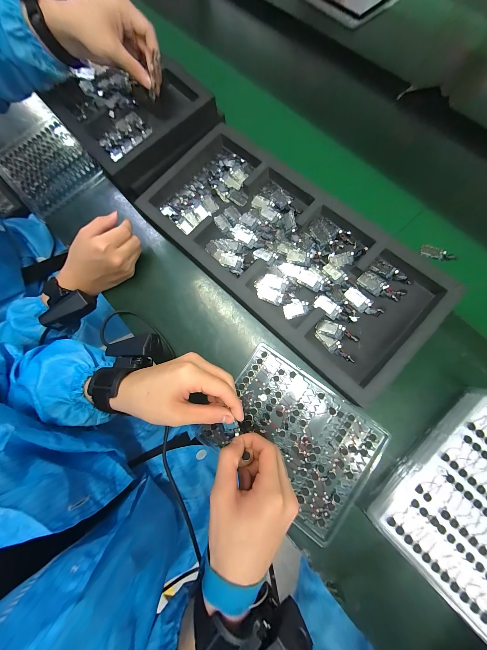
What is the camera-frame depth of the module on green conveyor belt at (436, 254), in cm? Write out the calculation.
Edges: (419, 249), (457, 259)
Physical size parallel to the image plane ≈ 6.4 cm
Size in the image = sqrt((457 - 419)^2 + (259 - 249)^2) = 39 px
Focal length ≈ 210 px
Distance from the camera = focal length * physical size / size in the image = 210 * 6.4 / 39 = 34.5 cm
